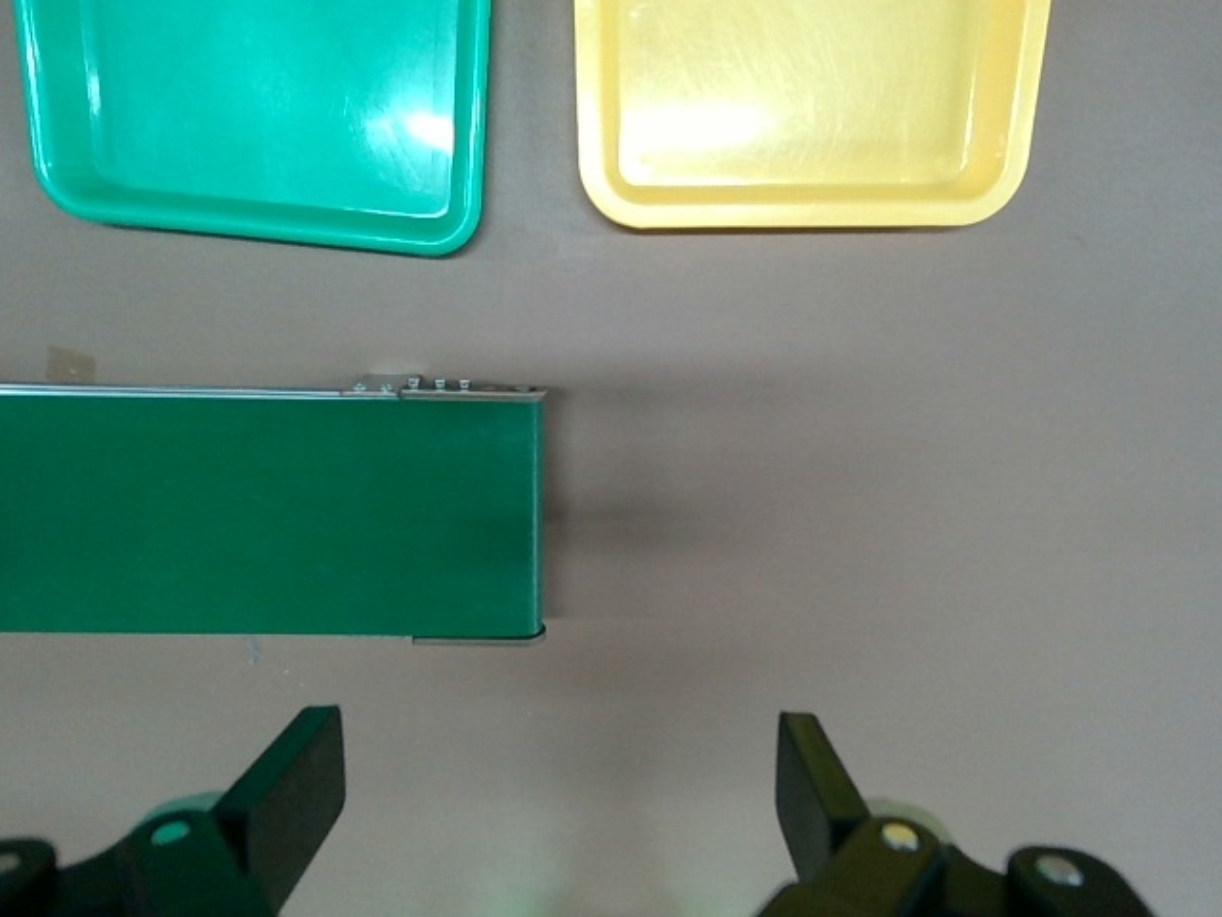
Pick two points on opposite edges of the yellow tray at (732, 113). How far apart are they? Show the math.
Actual size: about 26.6 cm
Edges: (579, 113), (1033, 113)
Apparent size = 1033 - 579 = 454 px
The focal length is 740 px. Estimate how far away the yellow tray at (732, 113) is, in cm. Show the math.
Distance from the camera = focal length * actual size / apparent size = 740 * 26.6 / 454 = 43.4 cm
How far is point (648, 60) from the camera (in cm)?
43.4
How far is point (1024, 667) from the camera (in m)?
0.562
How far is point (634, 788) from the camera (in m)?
0.580
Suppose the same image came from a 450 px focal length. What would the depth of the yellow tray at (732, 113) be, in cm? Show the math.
Distance from the camera = focal length * actual size / apparent size = 450 * 26.6 / 454 = 26.4 cm
